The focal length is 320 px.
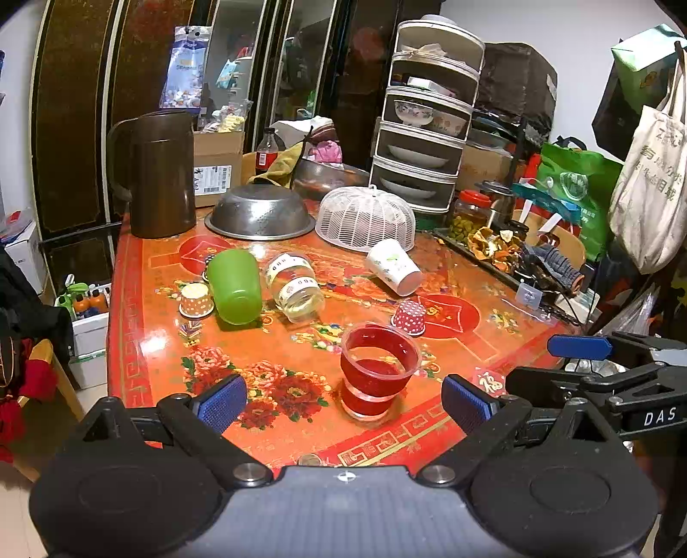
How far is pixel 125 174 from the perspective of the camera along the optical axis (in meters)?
0.491

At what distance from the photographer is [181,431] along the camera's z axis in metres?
0.073

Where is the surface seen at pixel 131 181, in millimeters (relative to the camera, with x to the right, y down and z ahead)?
(-416, -237, 493)

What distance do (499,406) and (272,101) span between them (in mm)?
1352

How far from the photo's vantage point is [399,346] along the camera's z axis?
0.303 meters

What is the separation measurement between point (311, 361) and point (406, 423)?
4.98 inches

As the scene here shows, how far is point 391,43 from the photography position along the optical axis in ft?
3.817

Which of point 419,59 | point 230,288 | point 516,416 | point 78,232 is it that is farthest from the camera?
point 78,232

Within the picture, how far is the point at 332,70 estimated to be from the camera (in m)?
1.122

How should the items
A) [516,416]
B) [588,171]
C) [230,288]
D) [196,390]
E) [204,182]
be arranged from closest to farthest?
[516,416] < [196,390] < [230,288] < [204,182] < [588,171]

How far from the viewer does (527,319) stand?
1.698 feet

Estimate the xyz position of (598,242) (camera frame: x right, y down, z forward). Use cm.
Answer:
(84.2, -19.8, 79.3)

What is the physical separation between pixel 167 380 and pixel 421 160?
2.385 ft

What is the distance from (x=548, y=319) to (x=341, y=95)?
4.130ft

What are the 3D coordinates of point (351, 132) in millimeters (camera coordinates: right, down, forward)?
(40, -811, 1374)

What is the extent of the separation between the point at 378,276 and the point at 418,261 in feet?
0.545

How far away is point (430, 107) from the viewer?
62.3cm

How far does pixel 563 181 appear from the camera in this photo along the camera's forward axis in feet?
2.837

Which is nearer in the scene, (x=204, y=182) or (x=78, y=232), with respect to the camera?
(x=204, y=182)

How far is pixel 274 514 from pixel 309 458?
22.5cm

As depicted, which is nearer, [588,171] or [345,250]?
[345,250]

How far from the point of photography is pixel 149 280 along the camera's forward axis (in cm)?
43.1

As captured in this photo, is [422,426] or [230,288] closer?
[422,426]
